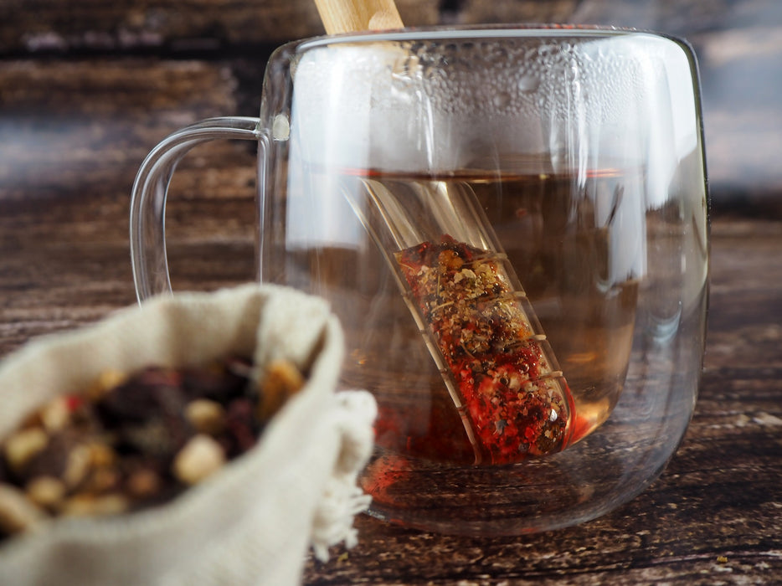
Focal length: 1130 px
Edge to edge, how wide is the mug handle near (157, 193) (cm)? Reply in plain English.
The mug handle near (157, 193) has a width of 2.7 cm.
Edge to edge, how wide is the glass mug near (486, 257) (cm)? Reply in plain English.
The glass mug near (486, 257) has a width of 8.7 cm.
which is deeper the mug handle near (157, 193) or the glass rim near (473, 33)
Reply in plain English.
Between the glass rim near (473, 33) and the mug handle near (157, 193), the one that lies farther from the camera is the mug handle.
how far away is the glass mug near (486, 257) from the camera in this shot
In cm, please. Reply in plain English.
The glass mug near (486, 257) has a depth from the camera of 22.1 cm.
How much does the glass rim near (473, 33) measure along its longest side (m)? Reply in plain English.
The object referred to as the glass rim near (473, 33) is roughly 0.073 m long.
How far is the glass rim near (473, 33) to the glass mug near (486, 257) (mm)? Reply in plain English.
The distance of the glass rim near (473, 33) from the glass mug near (486, 257) is about 43 mm.
